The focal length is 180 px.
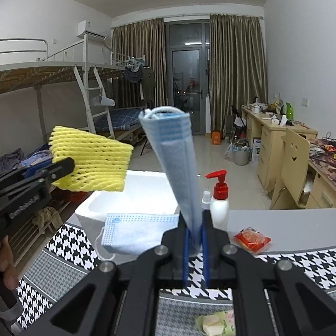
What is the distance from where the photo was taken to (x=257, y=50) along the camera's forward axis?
2.701 metres

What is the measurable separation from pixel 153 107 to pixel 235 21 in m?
2.577

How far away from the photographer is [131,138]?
328.5cm

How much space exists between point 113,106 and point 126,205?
13.043 feet

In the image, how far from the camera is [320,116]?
125.4 centimetres

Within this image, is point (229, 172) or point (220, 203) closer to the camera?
point (220, 203)

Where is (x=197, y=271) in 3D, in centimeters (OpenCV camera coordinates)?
(5.4, 21.6, 32.8)

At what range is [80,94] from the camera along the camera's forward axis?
2806mm

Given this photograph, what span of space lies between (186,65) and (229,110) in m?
1.370

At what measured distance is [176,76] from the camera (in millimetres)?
3541

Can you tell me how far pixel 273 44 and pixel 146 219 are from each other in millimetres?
3606

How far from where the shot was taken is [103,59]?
3.240 meters

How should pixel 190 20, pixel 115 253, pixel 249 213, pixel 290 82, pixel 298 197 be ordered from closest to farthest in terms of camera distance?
pixel 115 253 → pixel 249 213 → pixel 298 197 → pixel 290 82 → pixel 190 20

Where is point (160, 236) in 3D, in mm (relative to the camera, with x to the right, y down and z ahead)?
(-7, 53, 134)

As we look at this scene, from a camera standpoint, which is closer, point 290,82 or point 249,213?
point 249,213

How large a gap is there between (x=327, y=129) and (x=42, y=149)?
3210 millimetres

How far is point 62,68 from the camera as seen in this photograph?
1447 mm

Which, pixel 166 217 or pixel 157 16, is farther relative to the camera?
pixel 157 16

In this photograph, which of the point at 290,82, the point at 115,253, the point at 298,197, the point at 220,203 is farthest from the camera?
the point at 290,82

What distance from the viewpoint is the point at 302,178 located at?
0.839 meters

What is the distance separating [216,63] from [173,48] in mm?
1013

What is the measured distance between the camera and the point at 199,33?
2993 millimetres

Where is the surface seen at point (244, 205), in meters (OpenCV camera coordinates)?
(0.755, 0.377, 1.648)
